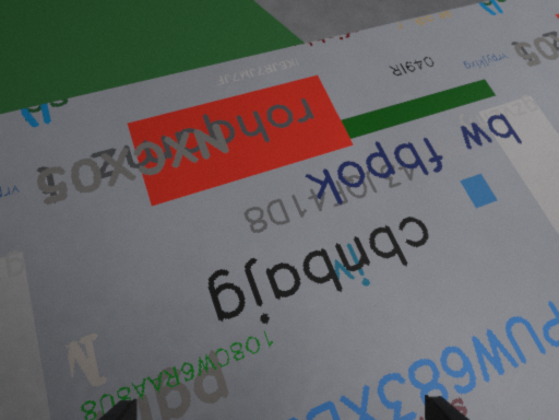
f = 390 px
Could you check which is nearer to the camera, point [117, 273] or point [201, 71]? point [117, 273]
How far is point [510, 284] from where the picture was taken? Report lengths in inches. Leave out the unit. 9.1
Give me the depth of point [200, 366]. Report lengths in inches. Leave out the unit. 7.8
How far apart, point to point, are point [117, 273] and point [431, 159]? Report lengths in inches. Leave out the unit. 8.1
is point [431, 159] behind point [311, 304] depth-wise yes
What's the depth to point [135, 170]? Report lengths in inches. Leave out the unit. 9.3
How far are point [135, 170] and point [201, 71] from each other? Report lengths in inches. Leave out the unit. 3.3
